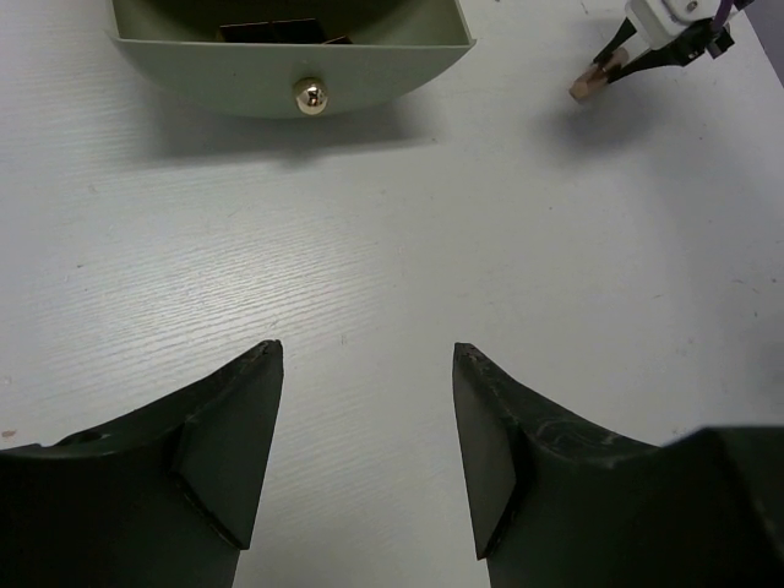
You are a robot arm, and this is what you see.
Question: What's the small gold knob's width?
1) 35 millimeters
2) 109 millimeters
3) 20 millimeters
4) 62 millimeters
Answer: 3)

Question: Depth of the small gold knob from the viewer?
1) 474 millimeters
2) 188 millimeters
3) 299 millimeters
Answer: 3)

